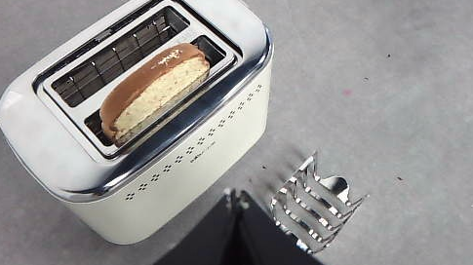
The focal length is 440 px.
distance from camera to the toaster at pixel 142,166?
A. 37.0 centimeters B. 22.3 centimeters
A

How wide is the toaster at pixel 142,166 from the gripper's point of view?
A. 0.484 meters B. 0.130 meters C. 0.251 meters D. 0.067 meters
C

